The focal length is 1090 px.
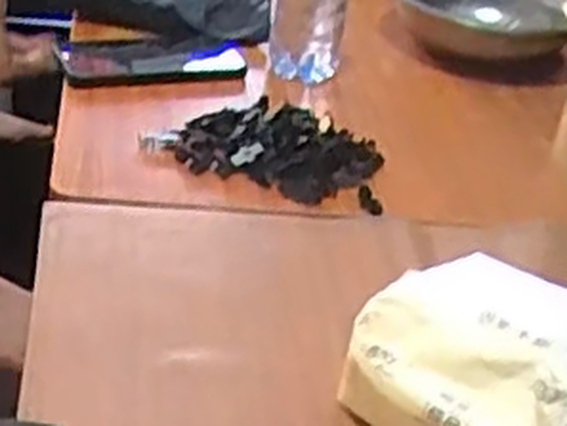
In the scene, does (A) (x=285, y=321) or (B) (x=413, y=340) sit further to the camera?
(A) (x=285, y=321)

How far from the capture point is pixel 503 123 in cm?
103.7

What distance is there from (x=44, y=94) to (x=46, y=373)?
1.057 meters

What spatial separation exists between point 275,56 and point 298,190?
9.08 inches

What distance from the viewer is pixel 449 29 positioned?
3.885 feet

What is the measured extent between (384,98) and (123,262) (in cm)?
40.8

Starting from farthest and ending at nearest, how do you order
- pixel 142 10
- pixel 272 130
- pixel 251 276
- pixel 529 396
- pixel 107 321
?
pixel 142 10
pixel 272 130
pixel 251 276
pixel 107 321
pixel 529 396

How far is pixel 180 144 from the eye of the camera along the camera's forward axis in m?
0.869

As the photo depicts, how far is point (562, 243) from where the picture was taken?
0.819 meters

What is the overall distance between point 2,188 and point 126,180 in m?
0.653

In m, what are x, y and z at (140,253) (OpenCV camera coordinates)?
(-0.097, 0.027, 0.732)

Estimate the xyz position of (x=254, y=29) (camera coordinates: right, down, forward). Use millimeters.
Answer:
(-30, -191, 1129)

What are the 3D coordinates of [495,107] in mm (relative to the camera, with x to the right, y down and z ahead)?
(202, -101, 1062)

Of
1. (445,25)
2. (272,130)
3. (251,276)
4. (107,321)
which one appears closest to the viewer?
(107,321)

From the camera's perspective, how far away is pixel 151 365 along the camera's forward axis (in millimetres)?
618

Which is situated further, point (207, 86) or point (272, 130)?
point (207, 86)

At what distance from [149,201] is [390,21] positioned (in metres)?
0.495

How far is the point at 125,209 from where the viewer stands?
77.7cm

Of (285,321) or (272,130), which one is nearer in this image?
(285,321)

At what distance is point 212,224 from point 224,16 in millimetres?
402

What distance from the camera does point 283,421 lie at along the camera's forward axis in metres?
0.605

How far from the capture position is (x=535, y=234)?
814 millimetres

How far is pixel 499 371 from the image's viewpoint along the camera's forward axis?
0.579 metres
